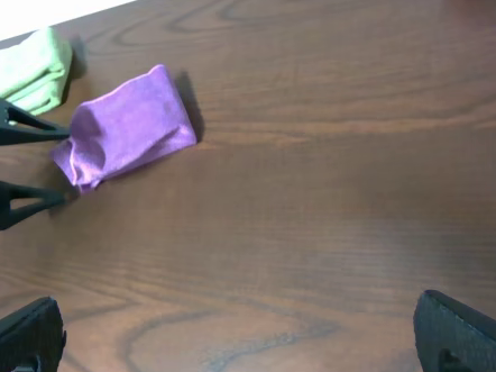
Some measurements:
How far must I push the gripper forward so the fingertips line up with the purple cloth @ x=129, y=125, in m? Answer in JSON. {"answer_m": 0.347}
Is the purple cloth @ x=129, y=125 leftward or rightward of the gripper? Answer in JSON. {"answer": "left"}
